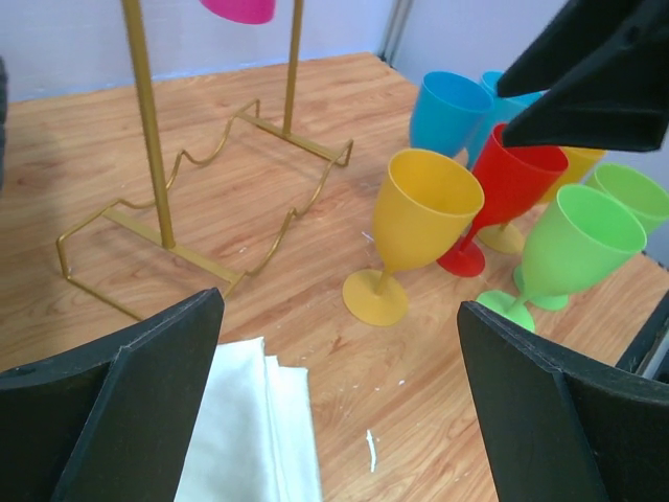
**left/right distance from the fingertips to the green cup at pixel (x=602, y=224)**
24.5 centimetres to the right

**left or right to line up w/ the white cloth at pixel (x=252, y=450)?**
left

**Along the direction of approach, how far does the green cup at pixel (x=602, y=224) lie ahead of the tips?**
about 19.2 centimetres

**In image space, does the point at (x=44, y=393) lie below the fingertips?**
yes

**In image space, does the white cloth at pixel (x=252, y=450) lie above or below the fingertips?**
below

